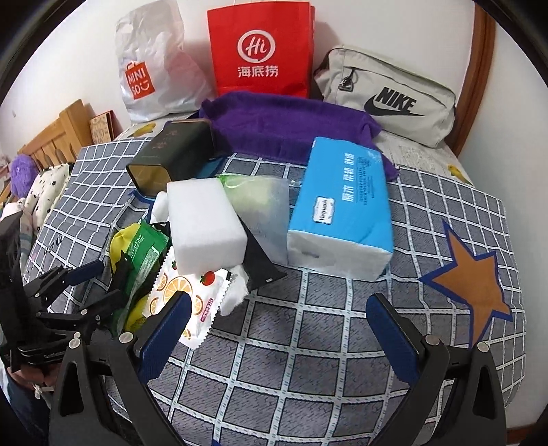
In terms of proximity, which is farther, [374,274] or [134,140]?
[134,140]

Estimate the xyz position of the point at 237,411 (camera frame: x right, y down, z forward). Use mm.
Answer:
(-32, 139, 118)

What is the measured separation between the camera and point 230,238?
0.456 ft

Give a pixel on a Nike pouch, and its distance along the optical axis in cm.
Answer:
[387, 96], 33.6 cm

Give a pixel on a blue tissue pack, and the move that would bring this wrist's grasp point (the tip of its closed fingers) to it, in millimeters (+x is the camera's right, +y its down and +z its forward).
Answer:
(343, 206), offset (52, -59, 39)

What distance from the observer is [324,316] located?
172mm

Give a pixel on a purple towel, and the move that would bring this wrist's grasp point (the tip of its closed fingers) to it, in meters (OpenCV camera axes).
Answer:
[284, 124], offset (0.011, -0.249, 0.244)

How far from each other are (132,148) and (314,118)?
387 mm

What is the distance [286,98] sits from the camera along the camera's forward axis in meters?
0.401

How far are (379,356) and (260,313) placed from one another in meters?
0.109

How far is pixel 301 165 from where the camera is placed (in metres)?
0.295

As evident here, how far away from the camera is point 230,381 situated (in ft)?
0.454

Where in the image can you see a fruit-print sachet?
(194, 294)

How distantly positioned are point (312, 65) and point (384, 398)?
0.655 metres

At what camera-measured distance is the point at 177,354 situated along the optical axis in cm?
14.8

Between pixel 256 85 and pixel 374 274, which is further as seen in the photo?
pixel 256 85

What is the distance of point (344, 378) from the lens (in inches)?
5.16

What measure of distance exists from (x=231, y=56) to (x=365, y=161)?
1.348 ft

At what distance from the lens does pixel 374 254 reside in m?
0.155

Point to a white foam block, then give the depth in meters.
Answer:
[205, 223], 0.145 meters

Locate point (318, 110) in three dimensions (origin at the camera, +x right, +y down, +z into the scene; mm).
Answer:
(84, -261, 393)

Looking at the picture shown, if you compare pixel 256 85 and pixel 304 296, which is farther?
pixel 256 85

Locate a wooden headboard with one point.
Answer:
(64, 130)
